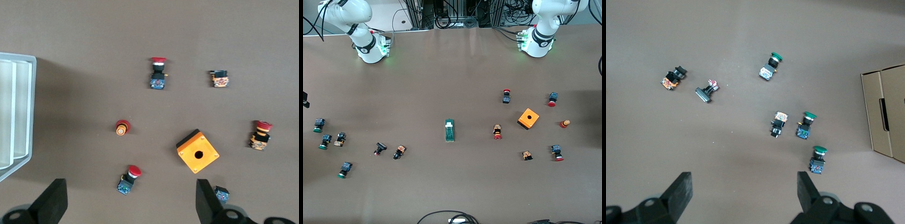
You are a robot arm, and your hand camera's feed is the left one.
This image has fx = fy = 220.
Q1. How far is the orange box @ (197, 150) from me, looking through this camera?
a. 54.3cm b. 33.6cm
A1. a.

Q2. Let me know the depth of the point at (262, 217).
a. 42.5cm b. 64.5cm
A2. b.

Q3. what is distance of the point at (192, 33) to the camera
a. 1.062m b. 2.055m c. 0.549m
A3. c.

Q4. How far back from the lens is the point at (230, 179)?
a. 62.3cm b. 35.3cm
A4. a.

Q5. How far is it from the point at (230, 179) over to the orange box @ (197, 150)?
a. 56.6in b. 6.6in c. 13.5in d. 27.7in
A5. b.

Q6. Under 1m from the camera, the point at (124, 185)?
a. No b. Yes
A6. b.

